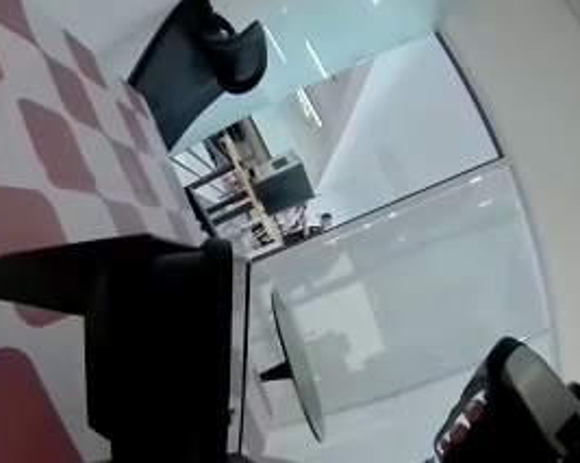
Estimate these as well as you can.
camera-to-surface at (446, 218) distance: 2.01 meters.
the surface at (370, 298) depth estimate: 2.02 meters.
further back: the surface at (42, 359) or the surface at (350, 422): The surface at (350, 422).
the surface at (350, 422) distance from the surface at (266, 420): 1.87 meters.
